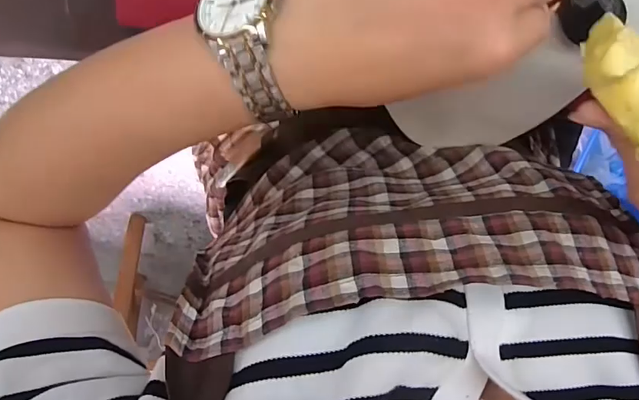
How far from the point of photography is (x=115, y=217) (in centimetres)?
131.7

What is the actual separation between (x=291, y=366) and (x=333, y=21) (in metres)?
0.129

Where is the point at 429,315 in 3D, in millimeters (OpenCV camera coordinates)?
(42, 47, 183)

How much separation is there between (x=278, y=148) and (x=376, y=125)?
90mm

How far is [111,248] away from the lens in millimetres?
1374

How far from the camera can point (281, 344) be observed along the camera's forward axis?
18.0 cm

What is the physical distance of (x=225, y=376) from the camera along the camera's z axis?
177mm

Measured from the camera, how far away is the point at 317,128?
1.024 ft

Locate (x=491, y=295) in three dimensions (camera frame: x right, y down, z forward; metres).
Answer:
(0.074, 0.043, 0.196)

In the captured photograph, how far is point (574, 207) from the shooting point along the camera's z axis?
0.686ft

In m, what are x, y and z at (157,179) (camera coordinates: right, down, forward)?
(-0.444, -0.046, 1.234)

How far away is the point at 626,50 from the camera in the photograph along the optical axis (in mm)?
137

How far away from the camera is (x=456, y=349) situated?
177 mm

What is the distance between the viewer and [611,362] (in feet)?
0.574
